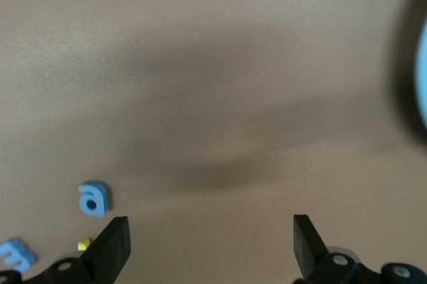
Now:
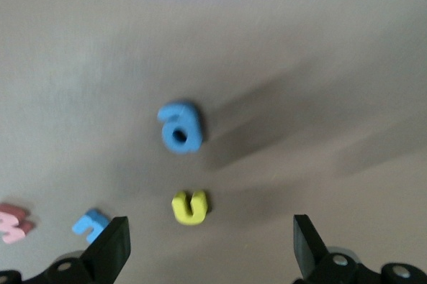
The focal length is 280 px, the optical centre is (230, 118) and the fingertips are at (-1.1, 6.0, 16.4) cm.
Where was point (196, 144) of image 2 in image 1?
[102, 212]
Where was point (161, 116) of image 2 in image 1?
[80, 190]
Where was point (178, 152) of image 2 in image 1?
[88, 214]
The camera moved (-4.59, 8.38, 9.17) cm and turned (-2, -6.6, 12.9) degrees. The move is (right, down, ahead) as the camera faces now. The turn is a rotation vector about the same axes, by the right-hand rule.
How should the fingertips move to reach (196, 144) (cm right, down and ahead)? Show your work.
Same point in image 1: (102, 212)
Lens distortion: small
Corrected for the turn = (102, 212) rotated by (2, 6.6, -12.9) degrees = (162, 219)
Shift in y = 219 - 144 = 75 px
Pixels from centre = 219 - 118 = 101 px
Depth = (focal length * move down - pixels from centre * move ahead) / shift = (280 * 8.38 - 101 * 9.17) / 75 = (2346.4 - 926.17) / 75 = 1420.23 / 75 = 18.9 cm
Right of the camera = (x - centre x) * depth / focal length = (196 - 230) * 18.9 / 280 = -2.3 cm
Down from the camera = (y - centre y) * depth / focal length = (144 - 118) * 18.9 / 280 = 1.8 cm
From the fingertips = (right, down, depth) - fingertips = (-2.3, 1.8, 18.9) - (-1.1, 6.0, 16.4) = (-1.2, -4.2, 2.5) cm
If I closed now, would that point be between the fingertips? no
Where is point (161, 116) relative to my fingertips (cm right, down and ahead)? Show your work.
Same point in image 1: (80, 190)
Lens distortion: small
Corrected for the turn = (80, 190) rotated by (2, 6.6, -12.9) degrees = (137, 203)
Shift in y = 203 - 116 = 87 px
Pixels from centre = 203 - 118 = 85 px
Depth = (focal length * move down - pixels from centre * move ahead) / shift = (280 * 8.38 - 85 * 9.17) / 87 = (2346.4 - 779.45) / 87 = 1566.95 / 87 = 18.0 cm
Right of the camera = (x - centre x) * depth / focal length = (161 - 230) * 18.0 / 280 = -4.4 cm
Down from the camera = (y - centre y) * depth / focal length = (116 - 118) * 18.0 / 280 = -0.1 cm
From the fingertips = (right, down, depth) - fingertips = (-4.4, -0.1, 18.0) - (-1.1, 6.0, 16.4) = (-3.3, -6.1, 1.6) cm
If I closed now, would that point be between the fingertips? no
